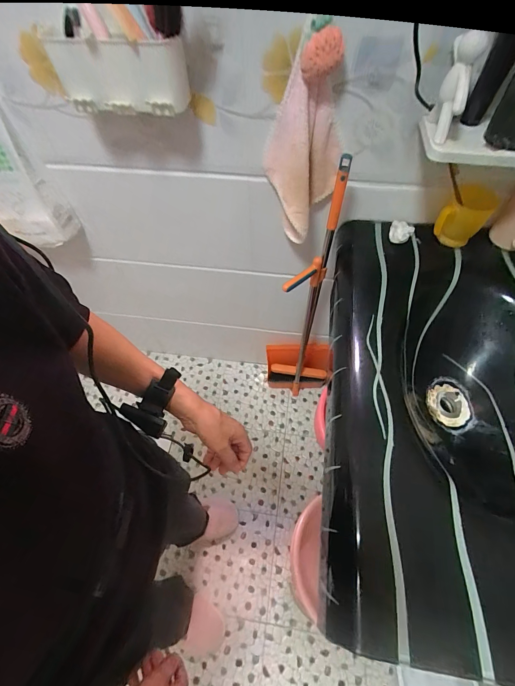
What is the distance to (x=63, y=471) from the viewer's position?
1.222 feet

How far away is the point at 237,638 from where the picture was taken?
3.181ft

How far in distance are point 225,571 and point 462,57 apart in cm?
134.3

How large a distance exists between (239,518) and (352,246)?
38.21 inches

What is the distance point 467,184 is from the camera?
635mm

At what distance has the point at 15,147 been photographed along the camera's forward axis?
711 millimetres

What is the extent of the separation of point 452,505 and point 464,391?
28.7 centimetres

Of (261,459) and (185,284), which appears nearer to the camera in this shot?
(185,284)

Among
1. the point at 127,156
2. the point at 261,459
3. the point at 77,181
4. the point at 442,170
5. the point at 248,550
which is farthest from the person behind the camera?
the point at 261,459

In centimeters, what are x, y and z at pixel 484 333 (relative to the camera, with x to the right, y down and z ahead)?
(46.4, -1.9, 65.6)

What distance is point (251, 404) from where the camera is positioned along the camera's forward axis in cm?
134.4

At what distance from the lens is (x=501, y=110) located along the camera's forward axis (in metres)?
0.481

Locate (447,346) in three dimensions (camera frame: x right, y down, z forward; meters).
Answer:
(0.407, 0.007, 0.689)

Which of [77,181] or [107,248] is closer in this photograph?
[77,181]

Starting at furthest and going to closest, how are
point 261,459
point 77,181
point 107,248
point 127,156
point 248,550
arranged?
1. point 261,459
2. point 248,550
3. point 107,248
4. point 77,181
5. point 127,156

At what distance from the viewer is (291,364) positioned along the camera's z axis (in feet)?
4.080

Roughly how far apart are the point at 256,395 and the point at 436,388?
79.4cm

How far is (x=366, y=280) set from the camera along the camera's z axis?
2.666ft

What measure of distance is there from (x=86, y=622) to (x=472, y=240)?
35.75 inches

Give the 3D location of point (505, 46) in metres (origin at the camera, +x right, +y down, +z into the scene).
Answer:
(0.344, -0.410, 0.444)

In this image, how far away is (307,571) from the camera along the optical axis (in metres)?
0.842

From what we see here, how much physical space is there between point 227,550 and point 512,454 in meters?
0.914

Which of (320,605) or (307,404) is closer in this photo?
(320,605)
